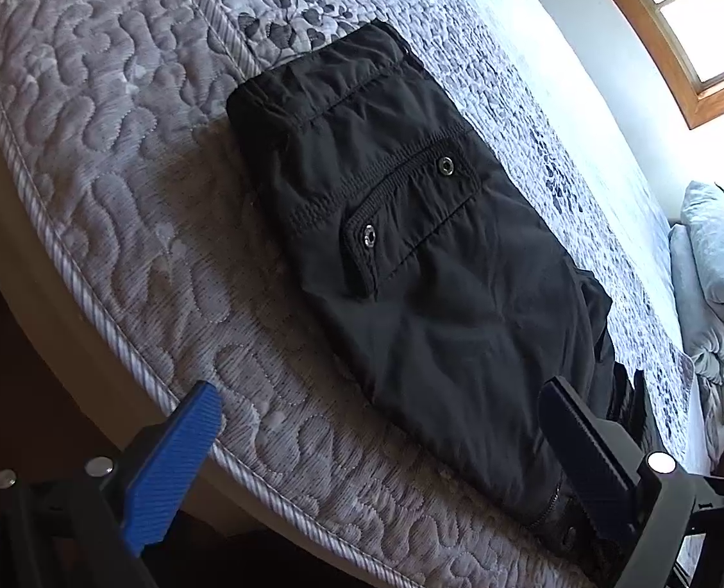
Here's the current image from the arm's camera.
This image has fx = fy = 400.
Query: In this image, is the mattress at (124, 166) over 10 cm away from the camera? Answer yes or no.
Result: Yes
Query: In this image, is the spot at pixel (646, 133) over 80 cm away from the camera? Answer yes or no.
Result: Yes
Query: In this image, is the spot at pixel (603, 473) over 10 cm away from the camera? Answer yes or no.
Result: No
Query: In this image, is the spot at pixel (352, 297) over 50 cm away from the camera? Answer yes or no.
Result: No
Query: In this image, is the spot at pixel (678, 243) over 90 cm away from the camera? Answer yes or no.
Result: Yes
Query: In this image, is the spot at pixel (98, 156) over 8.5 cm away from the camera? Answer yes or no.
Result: Yes
